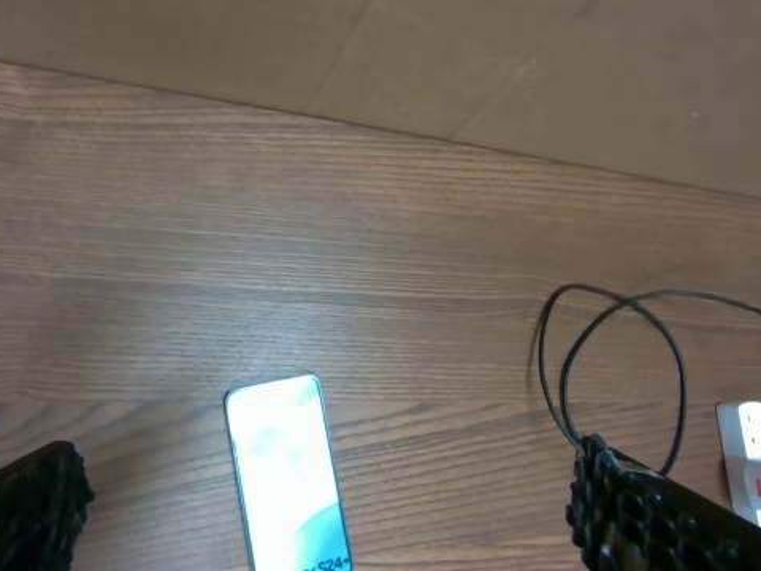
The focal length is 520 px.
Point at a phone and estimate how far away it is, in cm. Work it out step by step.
Pixel: (295, 525)
Opposite edges: (239, 487), (333, 471)
Apparent size = sqrt((333 - 239)^2 + (487 - 471)^2) = 95 px
Actual size: about 7.3 cm
Depth = focal length * actual size / apparent size = 520 * 7.3 / 95 = 40.0 cm
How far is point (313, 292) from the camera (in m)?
0.44
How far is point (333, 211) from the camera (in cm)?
46.0
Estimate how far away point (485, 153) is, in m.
0.53
